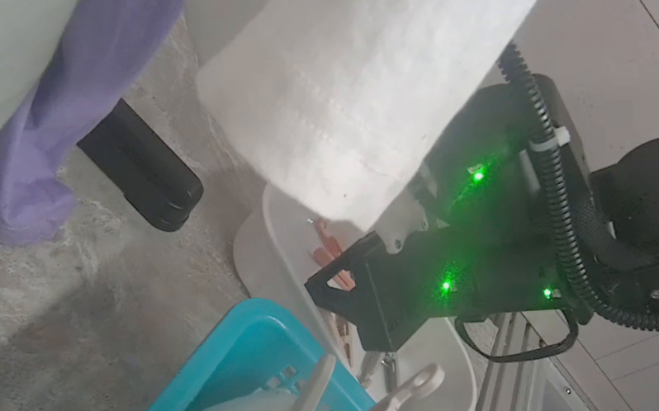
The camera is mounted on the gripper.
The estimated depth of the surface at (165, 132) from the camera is 0.468 meters.
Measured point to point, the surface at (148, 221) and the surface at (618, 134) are 0.540 meters apart.
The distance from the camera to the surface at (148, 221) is 0.410 meters.
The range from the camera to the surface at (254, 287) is 0.428 meters.
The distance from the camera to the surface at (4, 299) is 0.308 meters.
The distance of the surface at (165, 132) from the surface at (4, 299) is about 0.199 meters.
